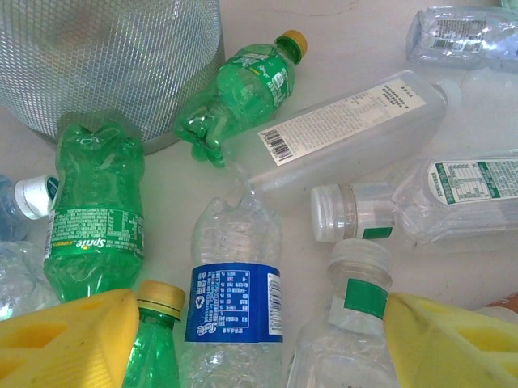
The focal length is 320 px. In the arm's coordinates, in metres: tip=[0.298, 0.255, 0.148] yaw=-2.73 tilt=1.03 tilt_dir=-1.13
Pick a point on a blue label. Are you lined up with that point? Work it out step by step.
Blue label: at (235, 305)
Spot straight below the gripper: (268, 344)
Error right in the image ≈ -0.018 m
Error up in the image ≈ 0.019 m
Image right, in the arm's axes = (cos(yaw), sin(yaw)) = (cos(-2.73), sin(-2.73)) = (-0.916, -0.400)
Image up, in the arm's axes = (-sin(yaw), cos(yaw)) = (0.400, -0.916)
Move = error right × image right + error up × image up = -0.018 × (-0.916, -0.400) + 0.019 × (0.400, -0.916) = (0.024, -0.010) m
Target = tip + move = (0.298, 0.255) + (0.024, -0.010) = (0.322, 0.245) m
Length of the move = √(0.024² + (-0.010)²) = 0.026 m
Lined up (within 0.02 m)? 0.026 ≥ 0.02, so no
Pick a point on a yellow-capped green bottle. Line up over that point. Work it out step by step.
Yellow-capped green bottle: at (252, 84)
Spot straight below the gripper: (268, 344)
Error right in the image ≈ -0.011 m
Error up in the image ≈ 0.194 m
Image right, in the arm's axes = (cos(yaw), sin(yaw)) = (cos(-2.73), sin(-2.73)) = (-0.916, -0.400)
Image up, in the arm's axes = (-sin(yaw), cos(yaw)) = (0.400, -0.916)
Move = error right × image right + error up × image up = -0.011 × (-0.916, -0.400) + 0.194 × (0.400, -0.916) = (0.088, -0.173) m
Target = tip + move = (0.298, 0.255) + (0.088, -0.173) = (0.386, 0.082) m
Length of the move = √(0.088² + (-0.173)²) = 0.194 m
Lined up before the move (within 0.02 m)? 0.194 ≥ 0.02, so no
